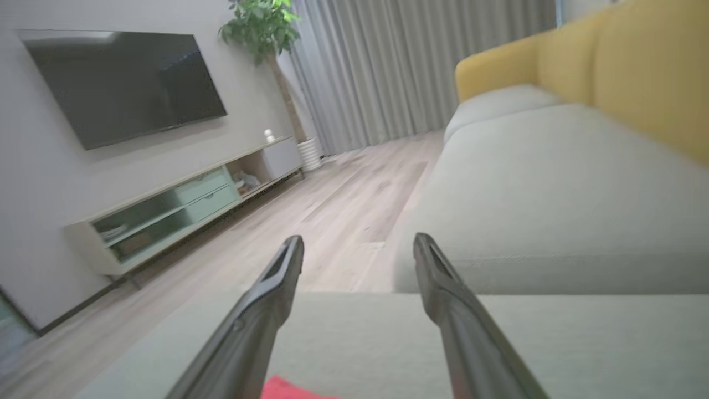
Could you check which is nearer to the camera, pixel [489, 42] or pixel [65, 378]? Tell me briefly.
Pixel [65, 378], I think.
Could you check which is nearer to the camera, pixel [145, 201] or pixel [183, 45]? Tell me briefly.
Pixel [145, 201], I think.
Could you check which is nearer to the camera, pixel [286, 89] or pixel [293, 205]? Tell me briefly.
Pixel [293, 205], I think.
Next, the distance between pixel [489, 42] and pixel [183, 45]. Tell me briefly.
Around 291 centimetres, point to point.
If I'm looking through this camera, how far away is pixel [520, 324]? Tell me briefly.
Estimated at 27 centimetres.
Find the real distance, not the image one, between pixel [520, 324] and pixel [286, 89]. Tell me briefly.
Somewhere around 342 centimetres.
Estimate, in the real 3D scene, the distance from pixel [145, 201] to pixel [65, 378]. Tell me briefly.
About 115 centimetres, straight-line.
